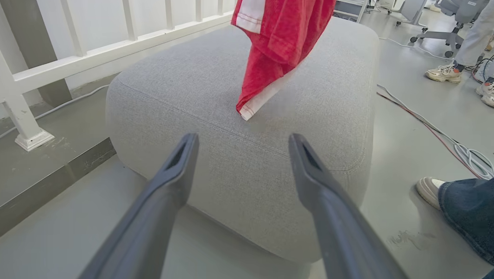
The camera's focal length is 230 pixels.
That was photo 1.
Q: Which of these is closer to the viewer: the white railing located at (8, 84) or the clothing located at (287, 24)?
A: The clothing
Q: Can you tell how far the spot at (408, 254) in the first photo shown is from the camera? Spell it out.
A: Twenty-four inches
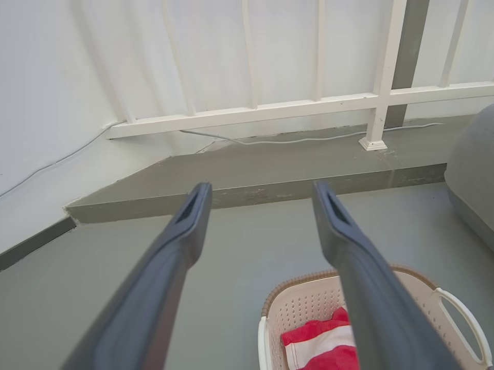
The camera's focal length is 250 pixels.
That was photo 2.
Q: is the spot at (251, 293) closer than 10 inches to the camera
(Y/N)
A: N
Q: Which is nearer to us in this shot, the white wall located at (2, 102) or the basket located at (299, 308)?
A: The basket
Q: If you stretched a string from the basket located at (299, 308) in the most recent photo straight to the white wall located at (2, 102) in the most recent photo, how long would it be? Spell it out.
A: Thirty-two inches
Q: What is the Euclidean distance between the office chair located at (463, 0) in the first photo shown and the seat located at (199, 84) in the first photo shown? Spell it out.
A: One hundred two inches
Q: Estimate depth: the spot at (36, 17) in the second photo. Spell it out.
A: Twenty-two inches
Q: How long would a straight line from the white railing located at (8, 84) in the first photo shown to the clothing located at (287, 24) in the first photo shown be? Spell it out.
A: Twenty-six inches
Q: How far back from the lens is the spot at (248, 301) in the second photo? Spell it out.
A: Twenty-two inches
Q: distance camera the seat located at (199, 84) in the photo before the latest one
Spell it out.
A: Seventeen inches
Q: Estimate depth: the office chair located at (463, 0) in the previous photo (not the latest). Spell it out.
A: Seventy-two inches
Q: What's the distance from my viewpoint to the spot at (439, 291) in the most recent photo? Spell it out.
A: Fifteen inches
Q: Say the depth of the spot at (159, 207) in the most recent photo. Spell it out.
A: Thirty-two inches
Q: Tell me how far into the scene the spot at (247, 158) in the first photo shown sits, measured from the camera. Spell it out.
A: Fourteen inches
